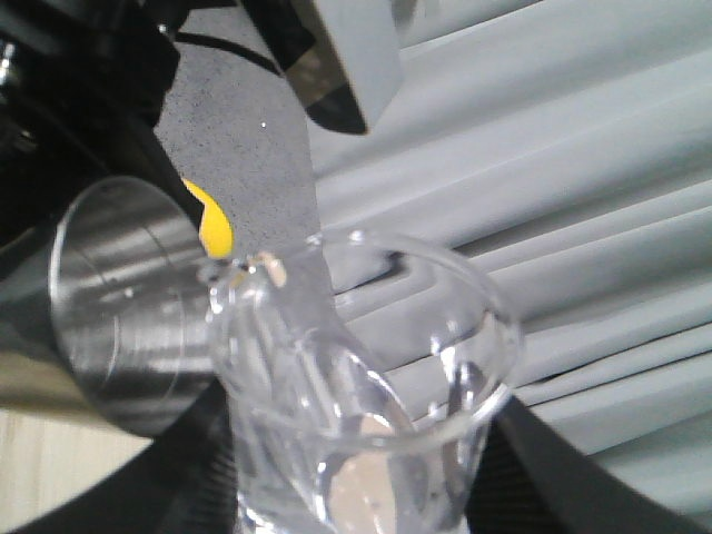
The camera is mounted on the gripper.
**Under 52 cm from the camera, the point at (52, 497)? Reply YES or NO.**
YES.

**If I'm looking through this camera, how far away is the point at (166, 323) (cm)? Answer in a sentence.**
The point at (166, 323) lies at roughly 12 cm from the camera.

**For the log: distance between the point at (166, 323) and the point at (463, 139) (cm)? Answer in a sentence.**
The distance of the point at (166, 323) from the point at (463, 139) is about 70 cm.

